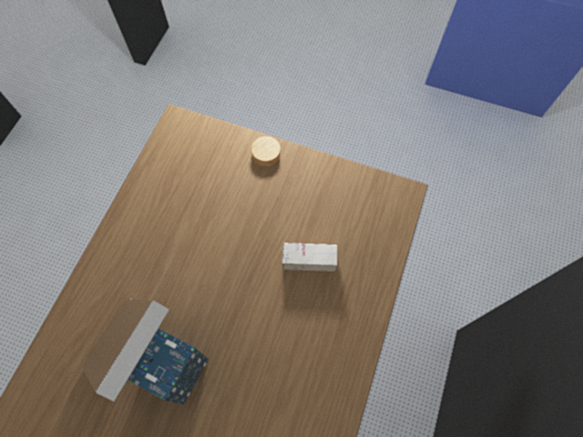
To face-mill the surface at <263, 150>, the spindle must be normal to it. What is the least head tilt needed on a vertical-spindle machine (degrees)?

0°.

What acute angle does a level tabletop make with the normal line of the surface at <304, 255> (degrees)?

90°.

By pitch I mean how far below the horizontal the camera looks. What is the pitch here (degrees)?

66°.

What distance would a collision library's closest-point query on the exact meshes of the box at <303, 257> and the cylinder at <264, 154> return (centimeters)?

17.6 centimetres.

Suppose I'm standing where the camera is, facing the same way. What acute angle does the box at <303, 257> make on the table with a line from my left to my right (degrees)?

2°.

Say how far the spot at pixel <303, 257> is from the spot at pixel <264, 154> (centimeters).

22.6 centimetres.

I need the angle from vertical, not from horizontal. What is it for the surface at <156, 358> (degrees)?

90°.

